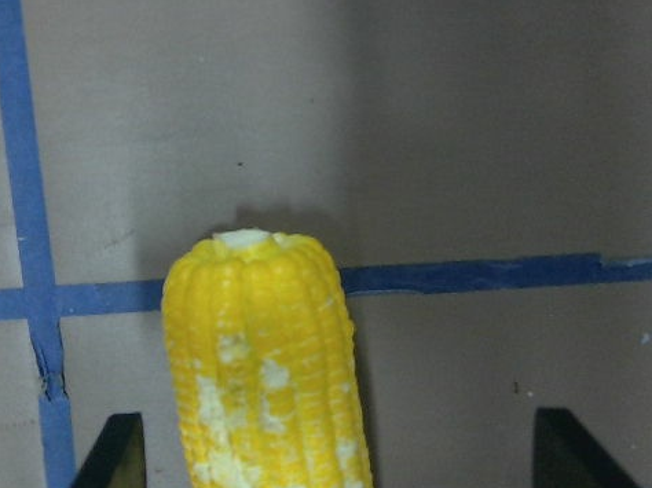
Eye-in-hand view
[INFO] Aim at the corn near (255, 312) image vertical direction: up
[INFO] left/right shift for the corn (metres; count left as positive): 0.020
